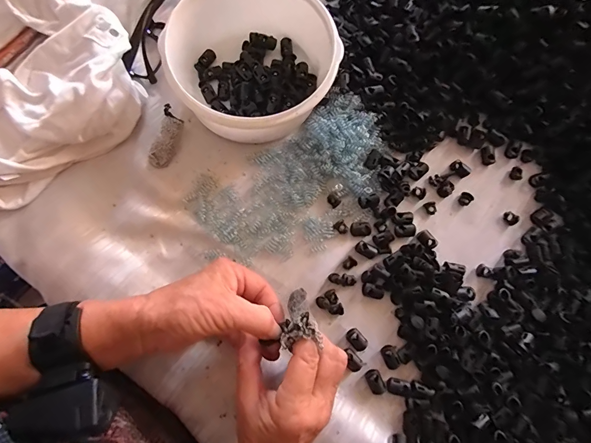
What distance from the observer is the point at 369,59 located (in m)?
0.37

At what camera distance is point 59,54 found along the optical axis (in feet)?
1.10

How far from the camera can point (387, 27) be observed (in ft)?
1.22

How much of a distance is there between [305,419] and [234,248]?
0.16 metres

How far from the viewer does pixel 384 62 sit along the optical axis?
372 millimetres

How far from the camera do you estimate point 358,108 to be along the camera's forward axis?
0.37m

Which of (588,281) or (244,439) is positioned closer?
(244,439)

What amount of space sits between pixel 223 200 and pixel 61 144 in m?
0.17

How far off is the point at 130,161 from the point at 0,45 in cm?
22.1

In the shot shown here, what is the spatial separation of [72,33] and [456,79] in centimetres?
40.4

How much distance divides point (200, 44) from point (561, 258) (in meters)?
0.43

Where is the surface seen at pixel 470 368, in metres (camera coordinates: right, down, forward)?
(0.156, 0.131, 0.334)

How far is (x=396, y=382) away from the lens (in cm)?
34.1

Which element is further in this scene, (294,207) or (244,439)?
(294,207)

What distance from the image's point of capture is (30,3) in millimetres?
382

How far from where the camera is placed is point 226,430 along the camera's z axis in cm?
31.6

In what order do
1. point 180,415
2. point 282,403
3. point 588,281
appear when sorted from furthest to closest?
point 588,281, point 180,415, point 282,403

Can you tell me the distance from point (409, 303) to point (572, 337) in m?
0.15

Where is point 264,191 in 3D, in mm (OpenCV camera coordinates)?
(-33, -32, 360)

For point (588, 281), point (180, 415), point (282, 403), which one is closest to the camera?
point (282, 403)

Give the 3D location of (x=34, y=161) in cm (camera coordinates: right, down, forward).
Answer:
(-26.0, -6.0, 32.7)

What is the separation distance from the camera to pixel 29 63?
0.34 metres
